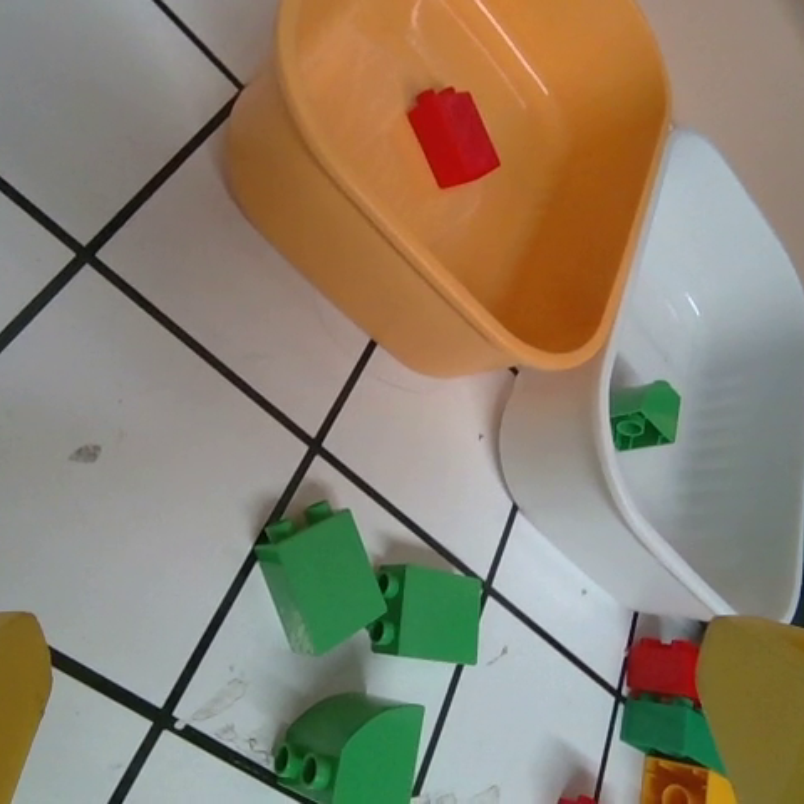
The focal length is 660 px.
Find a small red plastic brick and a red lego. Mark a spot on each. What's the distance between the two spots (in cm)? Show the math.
Small red plastic brick: pixel (446, 121), depth: about 29.8 cm
Red lego: pixel (659, 665), depth: about 31.0 cm
Difference in the image plane: about 27.1 cm
Depth difference = 31.0 - 29.8 = 1.2 cm
Total distance = sqrt(difference in the image plane^2 + depth difference^2) = sqrt(27.1^2 + 1.2^2) = 27.1 cm
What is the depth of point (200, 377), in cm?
22.0
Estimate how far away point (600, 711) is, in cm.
30.3
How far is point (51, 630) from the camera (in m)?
0.178
